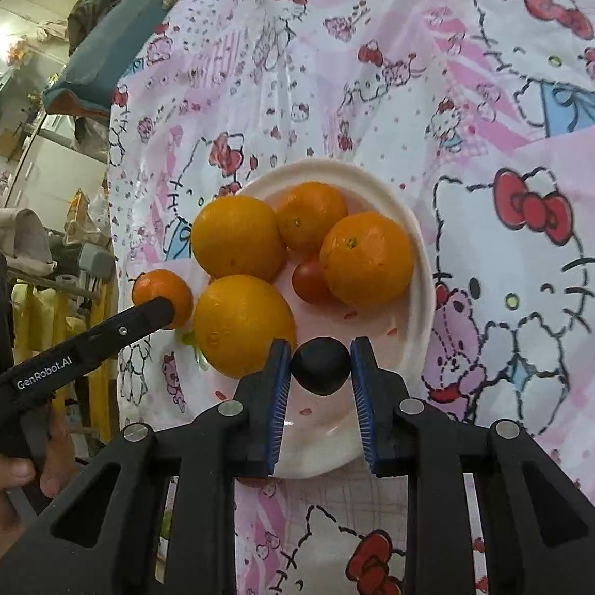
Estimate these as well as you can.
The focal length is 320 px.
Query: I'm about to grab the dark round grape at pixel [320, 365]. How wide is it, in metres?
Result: ~0.022 m
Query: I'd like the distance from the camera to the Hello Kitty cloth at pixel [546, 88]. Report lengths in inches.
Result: ~5.0 in
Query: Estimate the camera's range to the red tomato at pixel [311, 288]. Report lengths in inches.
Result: ~6.8 in
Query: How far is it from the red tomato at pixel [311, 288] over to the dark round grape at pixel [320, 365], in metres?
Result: ~0.065 m
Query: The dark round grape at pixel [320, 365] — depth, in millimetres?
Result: ~113 mm
